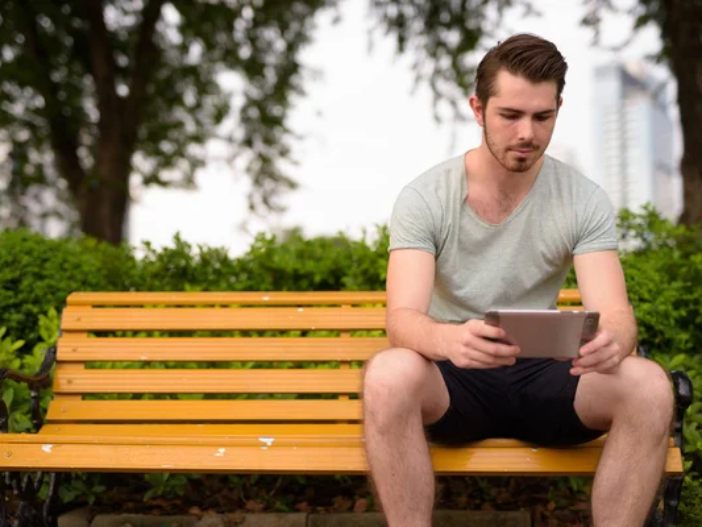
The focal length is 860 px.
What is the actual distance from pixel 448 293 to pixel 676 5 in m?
5.08

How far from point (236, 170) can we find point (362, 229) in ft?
35.0

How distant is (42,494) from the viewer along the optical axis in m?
3.85

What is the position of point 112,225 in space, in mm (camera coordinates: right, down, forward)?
(-2979, -469, 10649)

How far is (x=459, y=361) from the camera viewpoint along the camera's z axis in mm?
2547

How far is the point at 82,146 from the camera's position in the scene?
13835mm

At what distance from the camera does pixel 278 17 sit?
12628mm

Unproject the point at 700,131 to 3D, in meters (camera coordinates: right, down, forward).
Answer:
(2.78, -1.05, 6.84)

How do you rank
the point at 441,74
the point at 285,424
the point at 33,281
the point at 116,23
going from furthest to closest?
the point at 116,23 → the point at 441,74 → the point at 33,281 → the point at 285,424

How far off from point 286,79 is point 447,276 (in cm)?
1124

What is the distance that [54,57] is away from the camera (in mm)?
12040

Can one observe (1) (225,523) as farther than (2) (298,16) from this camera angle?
No

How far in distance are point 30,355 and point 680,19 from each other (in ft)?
18.6

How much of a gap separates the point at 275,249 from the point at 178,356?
1.26m

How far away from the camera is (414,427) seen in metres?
2.65

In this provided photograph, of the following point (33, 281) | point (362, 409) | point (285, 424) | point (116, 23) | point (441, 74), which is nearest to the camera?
point (362, 409)

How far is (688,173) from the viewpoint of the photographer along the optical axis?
269 inches

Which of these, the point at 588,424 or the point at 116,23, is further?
the point at 116,23

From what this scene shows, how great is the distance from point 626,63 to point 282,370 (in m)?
9.20

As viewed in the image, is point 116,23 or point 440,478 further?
point 116,23

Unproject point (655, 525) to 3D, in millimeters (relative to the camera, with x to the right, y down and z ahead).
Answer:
(1091, 937, 3081)

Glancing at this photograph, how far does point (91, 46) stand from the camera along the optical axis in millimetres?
10599

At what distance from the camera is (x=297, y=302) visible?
3.83m
